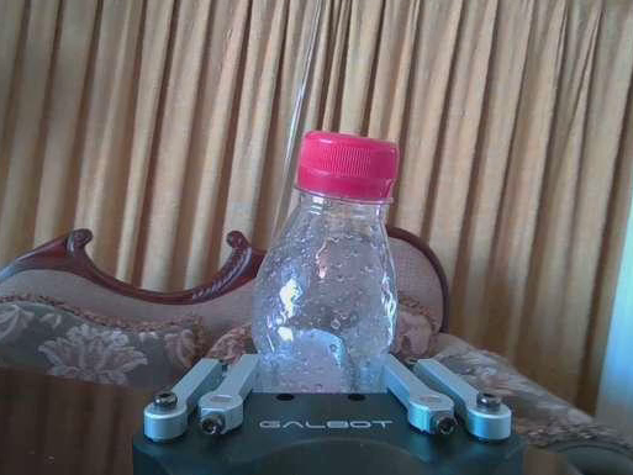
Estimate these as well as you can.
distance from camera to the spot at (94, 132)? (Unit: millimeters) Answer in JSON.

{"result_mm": 2187}

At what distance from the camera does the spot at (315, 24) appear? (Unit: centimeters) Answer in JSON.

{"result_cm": 224.5}

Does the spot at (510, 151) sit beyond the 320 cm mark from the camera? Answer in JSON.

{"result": false}

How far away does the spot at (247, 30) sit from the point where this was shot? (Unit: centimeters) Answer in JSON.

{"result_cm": 222.3}

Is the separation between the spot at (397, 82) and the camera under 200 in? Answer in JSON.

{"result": true}

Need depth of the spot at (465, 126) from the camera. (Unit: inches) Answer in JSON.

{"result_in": 92.4}

